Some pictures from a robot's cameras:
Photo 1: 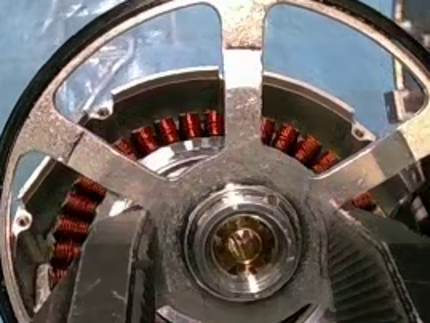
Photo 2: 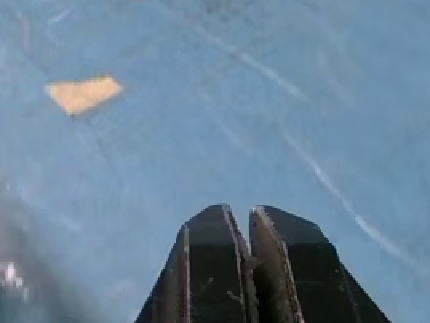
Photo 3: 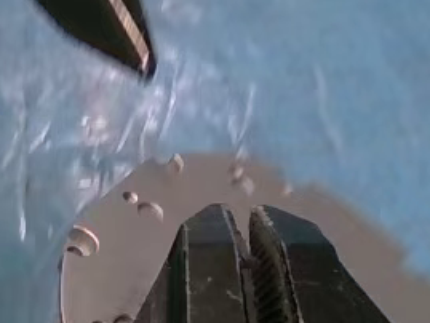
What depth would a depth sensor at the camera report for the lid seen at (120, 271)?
Roughly 0.100 metres.
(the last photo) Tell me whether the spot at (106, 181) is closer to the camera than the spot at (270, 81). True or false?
True.
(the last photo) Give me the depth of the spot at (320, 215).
The depth is 0.124 metres.
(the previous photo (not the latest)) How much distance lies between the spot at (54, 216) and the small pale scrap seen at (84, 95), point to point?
About 0.065 metres apart.
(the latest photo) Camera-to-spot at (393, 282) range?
About 0.112 metres.
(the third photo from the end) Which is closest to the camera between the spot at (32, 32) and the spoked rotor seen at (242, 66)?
Closer: the spoked rotor seen at (242, 66)
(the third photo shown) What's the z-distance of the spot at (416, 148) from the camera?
Roughly 0.218 metres from the viewpoint.
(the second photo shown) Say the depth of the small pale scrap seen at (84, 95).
Approximately 0.259 metres.
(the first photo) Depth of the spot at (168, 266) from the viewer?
It's roughly 0.098 metres from the lens.
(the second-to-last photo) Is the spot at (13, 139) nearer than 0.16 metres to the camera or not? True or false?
False.
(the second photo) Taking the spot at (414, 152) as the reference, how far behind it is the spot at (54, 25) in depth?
It's 0.099 metres farther away.
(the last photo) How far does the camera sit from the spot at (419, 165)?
About 0.212 metres from the camera.
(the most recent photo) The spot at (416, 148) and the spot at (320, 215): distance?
Roughly 0.106 metres.
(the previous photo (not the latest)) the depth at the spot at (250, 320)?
I'd estimate 0.071 metres.
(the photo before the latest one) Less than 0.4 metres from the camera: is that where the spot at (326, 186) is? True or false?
True.
